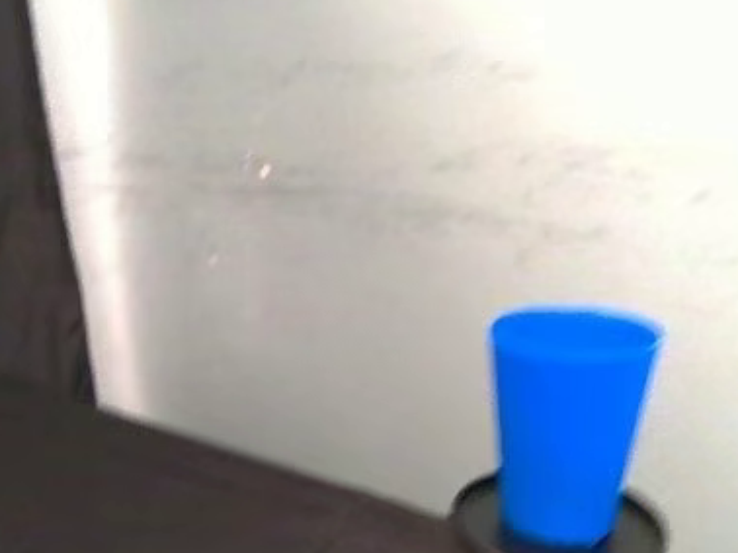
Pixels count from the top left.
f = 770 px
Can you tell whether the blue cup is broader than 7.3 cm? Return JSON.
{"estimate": false}
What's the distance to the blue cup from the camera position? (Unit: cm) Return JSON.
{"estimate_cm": 26.8}
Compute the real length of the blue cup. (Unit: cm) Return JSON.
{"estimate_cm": 9.6}
